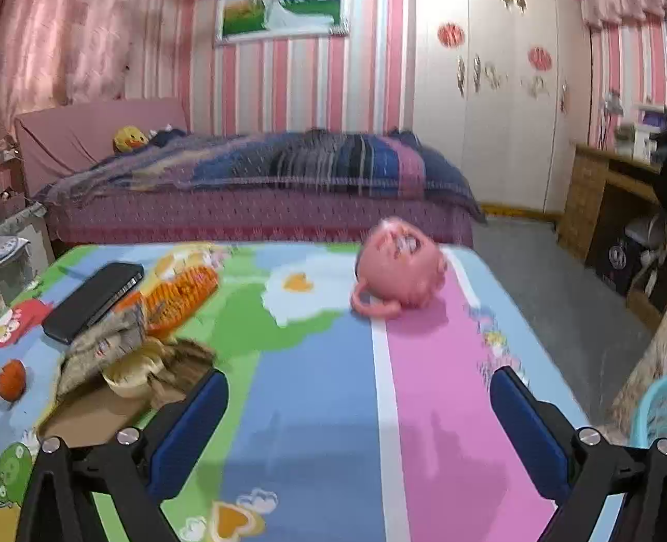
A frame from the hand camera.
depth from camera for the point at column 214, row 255 About 0.41 m.
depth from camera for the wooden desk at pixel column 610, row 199 About 1.30 m.
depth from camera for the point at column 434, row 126 About 2.11 m.
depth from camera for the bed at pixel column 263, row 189 About 1.05 m.
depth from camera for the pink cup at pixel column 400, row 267 About 0.29 m.
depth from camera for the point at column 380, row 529 About 0.13 m.
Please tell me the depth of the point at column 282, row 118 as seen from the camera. About 2.77 m.
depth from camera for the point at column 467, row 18 About 1.68 m.
